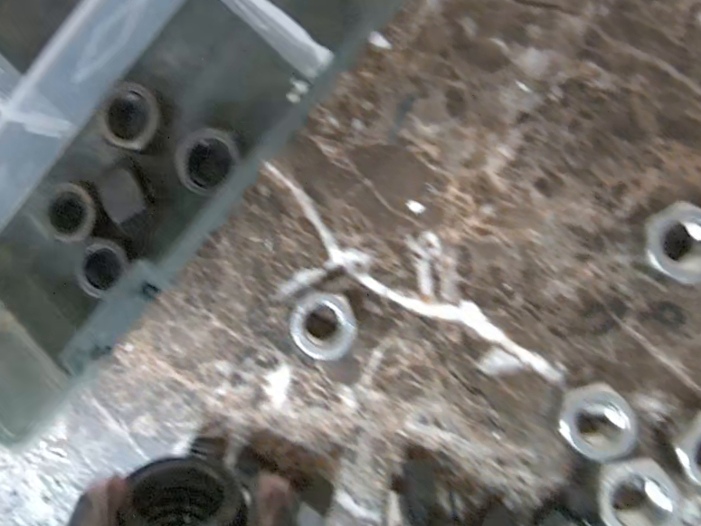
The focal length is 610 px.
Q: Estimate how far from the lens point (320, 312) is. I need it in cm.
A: 22.8
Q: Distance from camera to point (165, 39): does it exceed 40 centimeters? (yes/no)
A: No.
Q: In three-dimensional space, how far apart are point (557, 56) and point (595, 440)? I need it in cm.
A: 11.9
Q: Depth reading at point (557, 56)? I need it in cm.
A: 22.6
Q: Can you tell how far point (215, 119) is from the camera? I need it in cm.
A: 21.7
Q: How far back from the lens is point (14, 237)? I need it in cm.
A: 21.6
